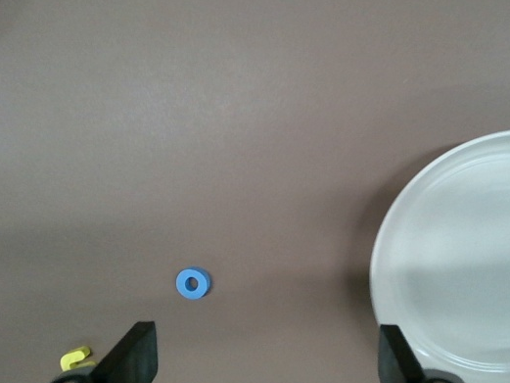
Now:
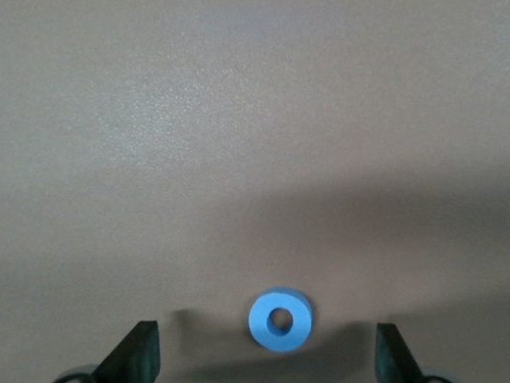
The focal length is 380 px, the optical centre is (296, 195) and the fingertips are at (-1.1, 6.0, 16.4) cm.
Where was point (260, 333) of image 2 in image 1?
[181, 289]
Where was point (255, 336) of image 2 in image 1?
[179, 290]
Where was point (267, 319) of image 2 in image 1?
[185, 282]
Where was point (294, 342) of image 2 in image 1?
[197, 294]
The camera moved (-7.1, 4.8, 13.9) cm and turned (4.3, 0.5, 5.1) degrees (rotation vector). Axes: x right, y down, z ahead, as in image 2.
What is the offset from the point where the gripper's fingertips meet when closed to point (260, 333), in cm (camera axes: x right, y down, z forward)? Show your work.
Match in image 1: (181, 289)
Lens distortion: small
With the camera's turn undone = (181, 289) rotated by (-4.3, -0.5, -5.1) degrees = (185, 331)
Parallax in x = 185 − 260 = -75 px
Pixels from centre = 185 − 296 = -111 px
Depth = (focal length × move right − pixels from centre × move ahead) ÷ parallax = (380 × (-7.1) − (-111) × 13.9) ÷ (-75) = (-2698 − (-1542.9)) ÷ (-75) = -1155.1 ÷ (-75) = 15.4 cm
Right of the camera = (x − centre x) × depth ÷ focal length = (260 − 296) × 15.4 ÷ 380 = -1.5 cm
Down from the camera = (y − centre y) × depth ÷ focal length = (333 − 195) × 15.4 ÷ 380 = 5.6 cm
From the fingertips = (right, down, depth) − fingertips = (-1.5, 5.6, 15.4) − (-1.1, 6.0, 16.4) = (-0.4, -0.4, -1.0) cm
Would closing now pinch that exact spot? yes
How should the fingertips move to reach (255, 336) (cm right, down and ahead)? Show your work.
Match in image 1: (179, 290)
Lens distortion: small
With the camera's turn undone = (179, 290) rotated by (-4.3, -0.5, -5.1) degrees = (183, 332)
Parallax in x = 183 − 255 = -72 px
Pixels from centre = 183 − 296 = -113 px
Depth = (focal length × move right − pixels from centre × move ahead) ÷ parallax = (380 × (-7.1) − (-113) × 13.9) ÷ (-72) = (-2698 − (-1570.7)) ÷ (-72) = -1127.3 ÷ (-72) = 15.7 cm
Right of the camera = (x − centre x) × depth ÷ focal length = (255 − 296) × 15.7 ÷ 380 = -1.7 cm
Down from the camera = (y − centre y) × depth ÷ focal length = (336 − 195) × 15.7 ÷ 380 = 5.8 cm
From the fingertips = (right, down, depth) − fingertips = (-1.7, 5.8, 15.7) − (-1.1, 6.0, 16.4) = (-0.6, -0.2, -0.7) cm
Would closing now pinch that exact spot? yes
